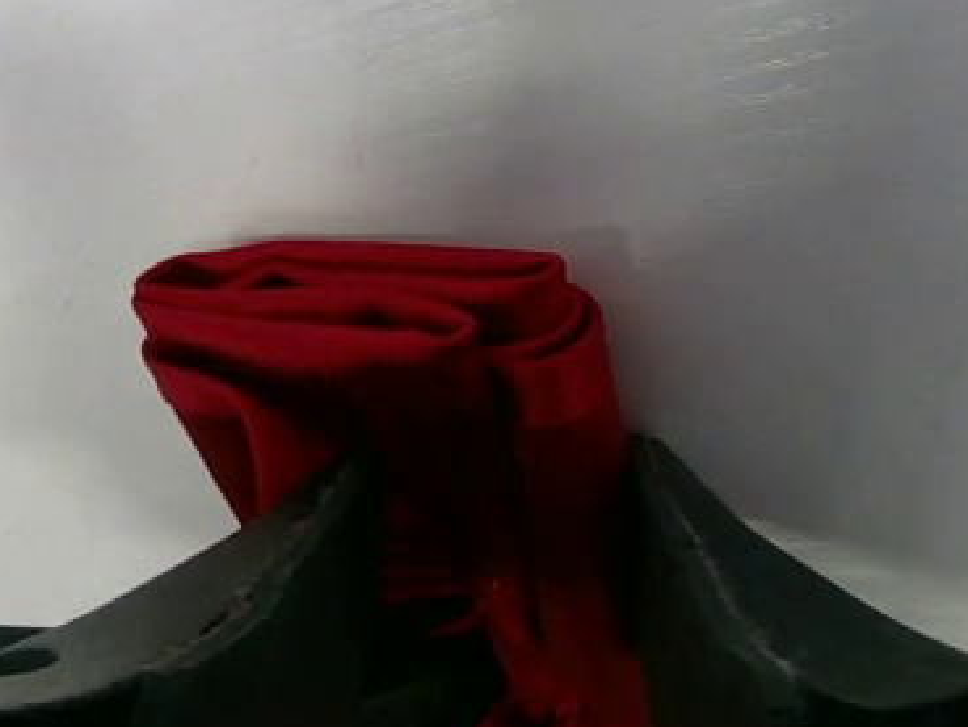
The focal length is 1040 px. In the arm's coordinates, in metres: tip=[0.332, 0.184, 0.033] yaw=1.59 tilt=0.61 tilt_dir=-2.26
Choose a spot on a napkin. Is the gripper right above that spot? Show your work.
Napkin: at (392, 339)
Where the gripper would land: (504, 467)
Gap right in the picture ≈ -0.010 m
Gap up in the picture ≈ 0.024 m
Picture right, in the arm's axes = (cos(yaw), sin(yaw)) = (cos(1.59), sin(1.59)) = (-0.019, 1.000)
Picture up, in the arm's axes = (-sin(yaw), cos(yaw)) = (-1.000, -0.019)
Move = gap right * picture right + gap up * picture up = -0.010 * (-0.019, 1.000) + 0.024 * (-1.000, -0.019) = (-0.024, -0.010) m
Target = tip + move = (0.332, 0.184) + (-0.024, -0.010) = (0.308, 0.174) m
Length of the move = sqrt((-0.024)^2 + (-0.010)^2) = 0.026 m
Lined up (within 0.02 m)? 0.026 >= 0.02, so no
